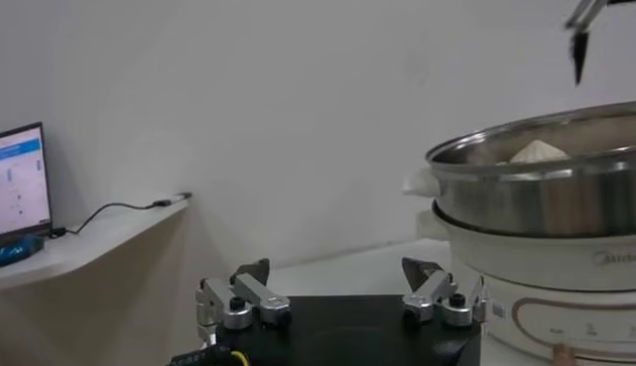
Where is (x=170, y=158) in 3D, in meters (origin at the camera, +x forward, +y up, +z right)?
(0.745, 0.054, -0.331)

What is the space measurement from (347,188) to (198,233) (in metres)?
0.365

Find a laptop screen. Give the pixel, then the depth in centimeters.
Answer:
[19, 179], 73.1 centimeters

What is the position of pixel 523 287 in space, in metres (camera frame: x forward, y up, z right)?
(0.321, -0.103, 0.203)

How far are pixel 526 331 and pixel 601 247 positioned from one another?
0.373 ft

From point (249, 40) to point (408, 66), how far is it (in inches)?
12.84

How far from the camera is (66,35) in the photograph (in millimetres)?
714

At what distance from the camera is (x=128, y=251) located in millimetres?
799

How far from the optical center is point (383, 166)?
70.2 cm

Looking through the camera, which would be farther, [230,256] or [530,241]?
[230,256]

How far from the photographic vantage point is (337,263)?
70.7 centimetres

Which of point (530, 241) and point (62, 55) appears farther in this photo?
point (62, 55)

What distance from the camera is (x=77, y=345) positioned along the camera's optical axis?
873 mm

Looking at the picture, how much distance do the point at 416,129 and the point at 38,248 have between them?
713mm

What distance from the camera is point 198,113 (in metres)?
0.718

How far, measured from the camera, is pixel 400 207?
0.716 meters

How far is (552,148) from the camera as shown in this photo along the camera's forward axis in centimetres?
42.6

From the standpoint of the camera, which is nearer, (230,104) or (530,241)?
(530,241)
